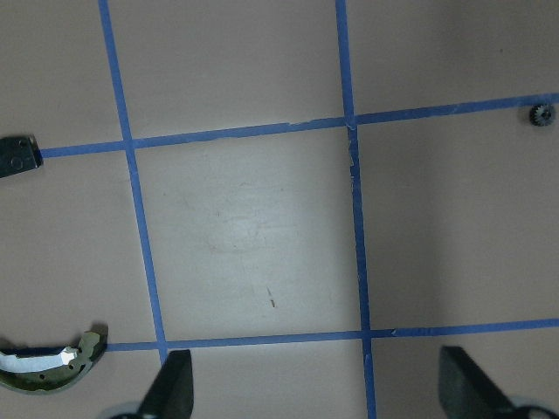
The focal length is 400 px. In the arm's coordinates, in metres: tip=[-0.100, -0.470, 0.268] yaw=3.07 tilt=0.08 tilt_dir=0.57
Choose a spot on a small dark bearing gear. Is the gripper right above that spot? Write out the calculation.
Small dark bearing gear: at (542, 113)
Spot straight below the gripper: (312, 221)
Offset right in the image ~ 0.225 m
Offset up in the image ~ 0.107 m
Image right, in the arm's axes = (cos(yaw), sin(yaw)) = (cos(3.07), sin(3.07)) = (-0.997, 0.072)
Image up, in the arm's axes = (-sin(yaw), cos(yaw)) = (-0.072, -0.997)
Move = offset right * image right + offset up * image up = 0.225 * (-0.997, 0.072) + 0.107 * (-0.072, -0.997) = (-0.232, -0.090) m
Target = tip + move = (-0.100, -0.470) + (-0.232, -0.090) = (-0.332, -0.560) m
Length of the move = sqrt((-0.232)**2 + (-0.090)**2) = 0.249 m
Lined up (within 0.02 m)? 0.249 >= 0.02, so no
